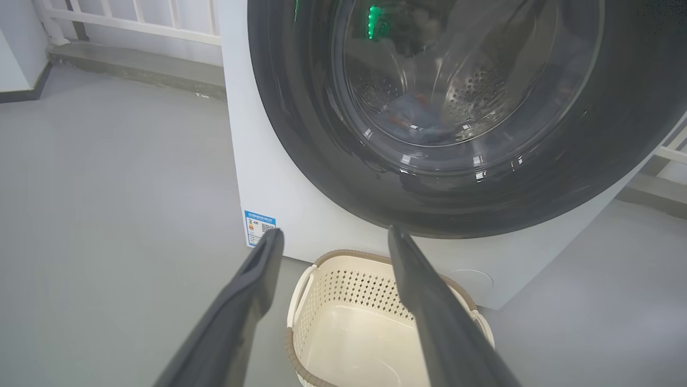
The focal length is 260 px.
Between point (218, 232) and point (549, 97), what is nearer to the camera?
point (549, 97)

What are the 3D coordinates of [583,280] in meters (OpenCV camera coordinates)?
(0.640, 0.248, 0.669)

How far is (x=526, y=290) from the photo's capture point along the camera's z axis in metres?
0.61

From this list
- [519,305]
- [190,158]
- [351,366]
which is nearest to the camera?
[351,366]

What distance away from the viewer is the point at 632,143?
0.871 ft

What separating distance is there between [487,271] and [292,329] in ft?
1.18

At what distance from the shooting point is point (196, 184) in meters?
0.72

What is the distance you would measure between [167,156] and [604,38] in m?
0.95

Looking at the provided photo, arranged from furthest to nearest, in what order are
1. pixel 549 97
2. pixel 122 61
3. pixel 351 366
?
pixel 122 61 > pixel 351 366 > pixel 549 97

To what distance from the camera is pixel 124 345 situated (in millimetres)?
411

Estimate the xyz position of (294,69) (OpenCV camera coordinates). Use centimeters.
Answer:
(-6.0, -14.8, 32.6)

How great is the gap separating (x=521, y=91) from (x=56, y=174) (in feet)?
3.49

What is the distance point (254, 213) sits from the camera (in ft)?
1.67

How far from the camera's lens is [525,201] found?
1.100ft

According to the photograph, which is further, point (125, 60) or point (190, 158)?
point (125, 60)

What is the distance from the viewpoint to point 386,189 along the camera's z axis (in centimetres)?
38.4

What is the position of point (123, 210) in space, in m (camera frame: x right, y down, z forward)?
(-0.538, 0.057, 0.624)

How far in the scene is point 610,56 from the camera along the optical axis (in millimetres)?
245

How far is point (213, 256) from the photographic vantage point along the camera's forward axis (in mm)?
571

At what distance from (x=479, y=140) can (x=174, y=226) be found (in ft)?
2.17

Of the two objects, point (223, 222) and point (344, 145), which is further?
point (223, 222)

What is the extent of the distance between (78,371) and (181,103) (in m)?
0.90

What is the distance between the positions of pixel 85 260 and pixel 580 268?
1.21 meters
